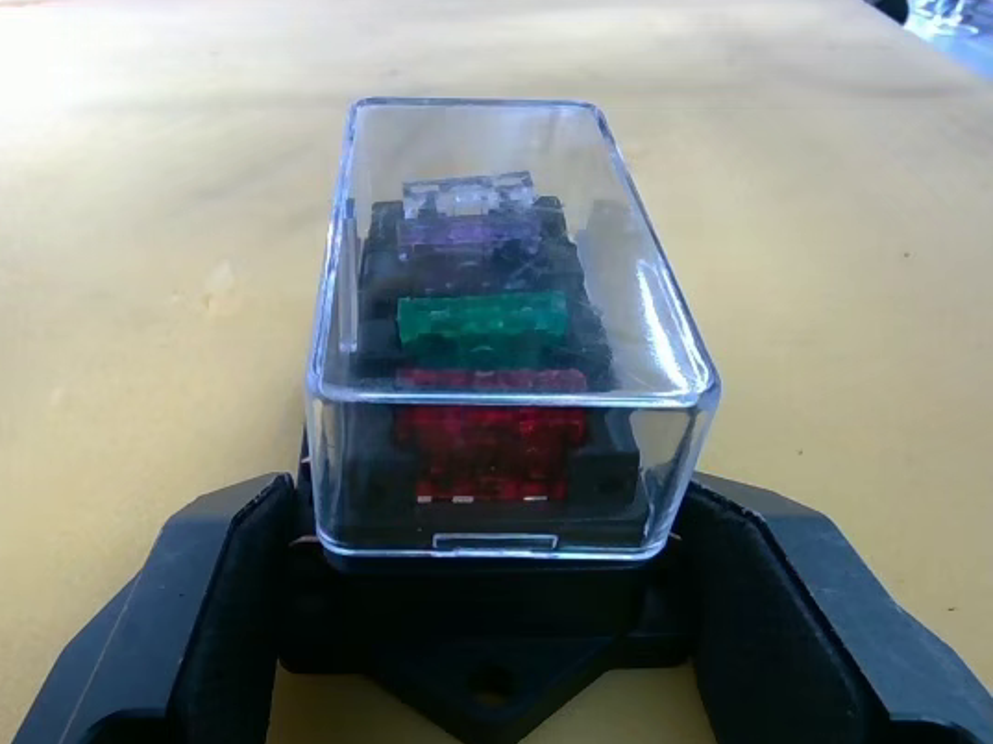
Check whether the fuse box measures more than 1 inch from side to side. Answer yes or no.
Yes
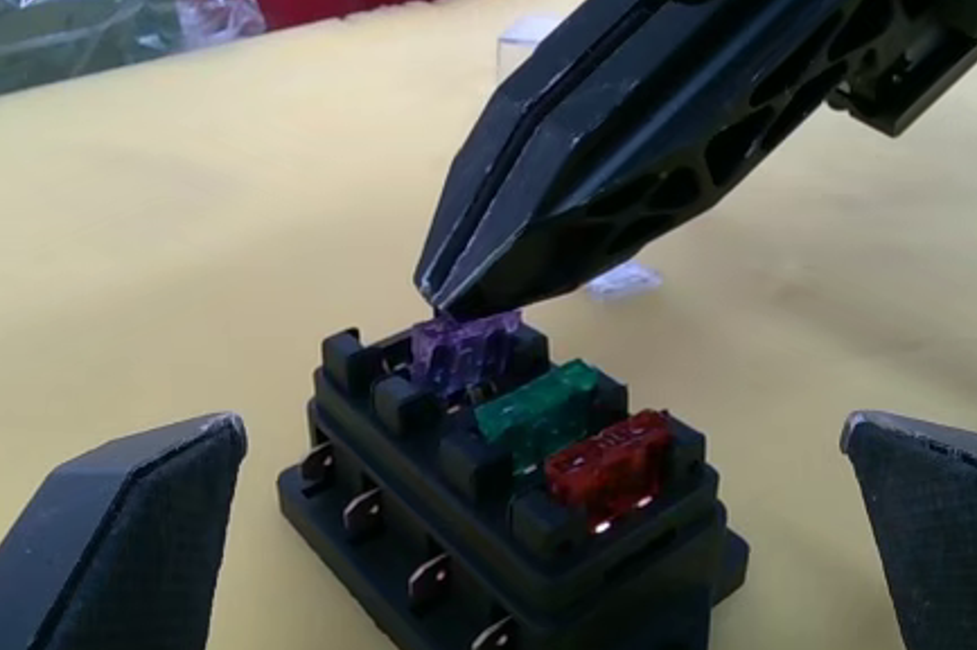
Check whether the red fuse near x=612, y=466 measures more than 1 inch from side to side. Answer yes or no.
No
